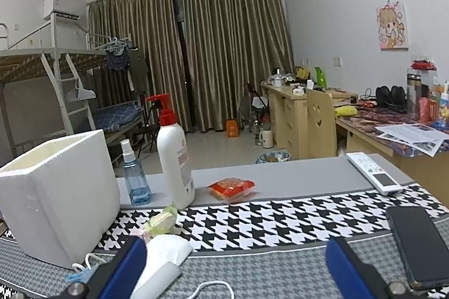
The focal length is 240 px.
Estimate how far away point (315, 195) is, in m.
0.410
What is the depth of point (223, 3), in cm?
310.8
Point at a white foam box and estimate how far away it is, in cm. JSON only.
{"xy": [58, 194], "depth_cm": 25.7}
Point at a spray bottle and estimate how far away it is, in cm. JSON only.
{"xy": [171, 136], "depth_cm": 37.0}
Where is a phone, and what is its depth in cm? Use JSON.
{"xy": [429, 263], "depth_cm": 20.5}
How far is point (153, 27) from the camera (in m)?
3.213
